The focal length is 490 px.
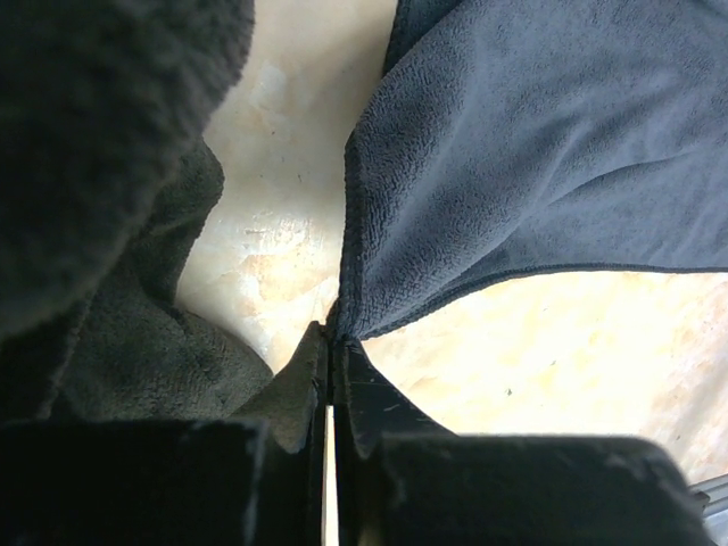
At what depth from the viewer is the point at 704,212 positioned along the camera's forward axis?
35.0 centimetres

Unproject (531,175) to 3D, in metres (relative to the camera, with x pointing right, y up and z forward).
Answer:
(0.078, 0.046, 0.236)

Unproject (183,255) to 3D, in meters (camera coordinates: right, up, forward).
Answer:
(-0.063, 0.006, 0.168)

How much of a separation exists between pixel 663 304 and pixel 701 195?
10.3 cm

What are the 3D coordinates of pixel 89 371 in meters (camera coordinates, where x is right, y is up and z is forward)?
(-0.065, -0.023, 0.112)

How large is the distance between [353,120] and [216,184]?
0.07 meters

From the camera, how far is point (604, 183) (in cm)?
29.0

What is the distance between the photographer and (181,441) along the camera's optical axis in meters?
0.03

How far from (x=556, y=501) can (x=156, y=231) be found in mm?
139

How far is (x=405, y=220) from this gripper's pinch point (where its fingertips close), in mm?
60

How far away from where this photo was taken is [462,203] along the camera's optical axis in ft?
0.70

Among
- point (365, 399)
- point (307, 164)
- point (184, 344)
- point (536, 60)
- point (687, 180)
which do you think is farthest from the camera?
point (687, 180)

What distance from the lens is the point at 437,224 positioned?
203 millimetres

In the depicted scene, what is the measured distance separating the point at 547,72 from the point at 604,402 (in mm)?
301

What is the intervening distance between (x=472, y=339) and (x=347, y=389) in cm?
22.2

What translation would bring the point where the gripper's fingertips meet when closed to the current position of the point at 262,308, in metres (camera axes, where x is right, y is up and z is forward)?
(-0.037, 0.003, 0.072)

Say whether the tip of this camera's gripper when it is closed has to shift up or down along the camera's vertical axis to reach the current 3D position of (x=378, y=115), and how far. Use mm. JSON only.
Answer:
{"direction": "up", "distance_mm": 75}

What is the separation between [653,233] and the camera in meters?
0.33

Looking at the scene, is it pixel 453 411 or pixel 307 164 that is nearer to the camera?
pixel 307 164

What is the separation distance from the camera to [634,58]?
252 mm

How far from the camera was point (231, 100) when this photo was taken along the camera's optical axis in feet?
0.59

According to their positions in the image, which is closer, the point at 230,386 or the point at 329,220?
the point at 230,386

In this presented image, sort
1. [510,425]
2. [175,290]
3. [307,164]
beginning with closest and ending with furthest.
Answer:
1. [175,290]
2. [307,164]
3. [510,425]

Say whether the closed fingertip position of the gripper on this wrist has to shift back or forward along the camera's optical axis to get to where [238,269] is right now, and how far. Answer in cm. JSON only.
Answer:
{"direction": "forward", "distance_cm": 5.8}

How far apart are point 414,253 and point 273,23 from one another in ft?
0.33

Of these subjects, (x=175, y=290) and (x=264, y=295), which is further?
(x=264, y=295)

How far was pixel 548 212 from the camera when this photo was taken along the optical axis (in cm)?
27.0
